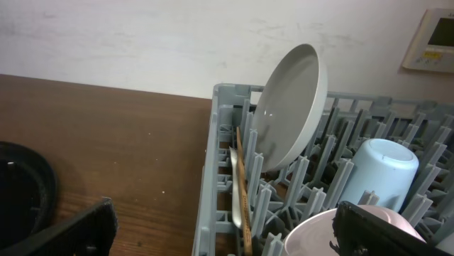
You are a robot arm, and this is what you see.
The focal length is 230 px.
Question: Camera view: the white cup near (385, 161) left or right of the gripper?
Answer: The answer is right.

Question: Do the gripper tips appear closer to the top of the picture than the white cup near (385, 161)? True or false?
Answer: False.

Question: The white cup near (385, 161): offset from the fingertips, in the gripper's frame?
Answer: It's 17.4 cm to the right, 6.5 cm down and 14.0 cm forward in the gripper's frame.

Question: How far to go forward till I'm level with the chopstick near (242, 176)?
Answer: I'd say 18.7 cm.

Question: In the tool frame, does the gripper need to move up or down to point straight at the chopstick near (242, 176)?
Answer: Move the gripper down.

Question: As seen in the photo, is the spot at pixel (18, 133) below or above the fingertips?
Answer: The spot at pixel (18, 133) appears above the fingertips in the photo.

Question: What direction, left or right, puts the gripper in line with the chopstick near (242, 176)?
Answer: I'd say right.

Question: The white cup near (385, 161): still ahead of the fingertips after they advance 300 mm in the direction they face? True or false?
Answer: False

